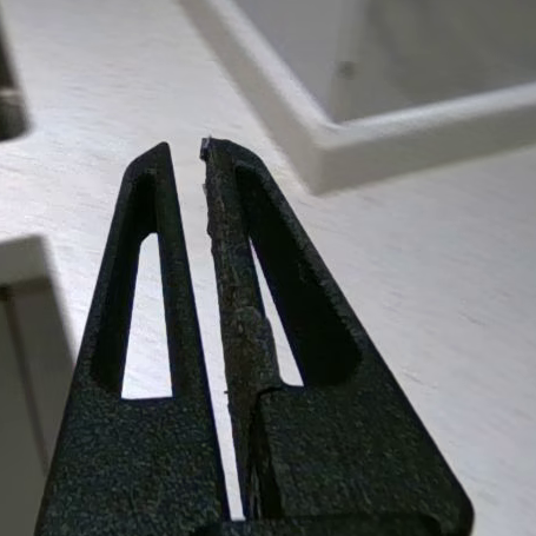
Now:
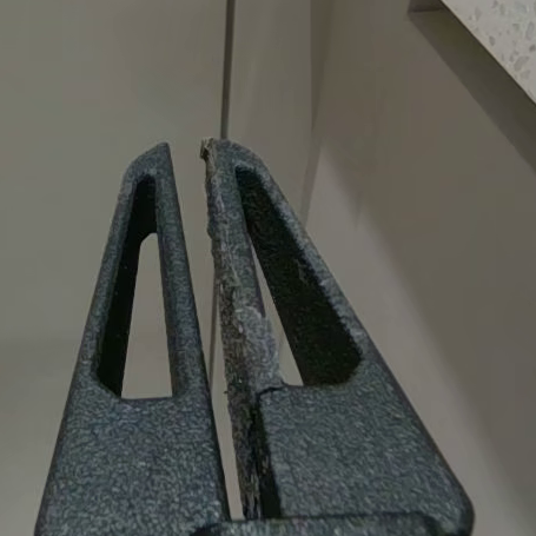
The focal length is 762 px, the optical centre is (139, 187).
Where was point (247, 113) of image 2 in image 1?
[44, 375]
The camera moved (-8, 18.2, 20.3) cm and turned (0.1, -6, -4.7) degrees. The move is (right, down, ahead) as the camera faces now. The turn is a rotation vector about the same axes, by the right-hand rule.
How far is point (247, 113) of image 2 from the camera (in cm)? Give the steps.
Same point in image 1: (44, 375)
Lens distortion: small
With the camera's turn undone = (44, 375) rotated by (-0.1, 6, 4.7) degrees = (109, 370)
Disparity in y = 370 − 113 = 257 px
Pixels from centre = 370 − 187 = 183 px
Depth = (focal length × move down − pixels from centre × move ahead) / disparity = (762 × 18.2 − 183 × 20.3) / 257 = (13868.4 − 3714.9) / 257 = 10153.5 / 257 = 39.5 cm
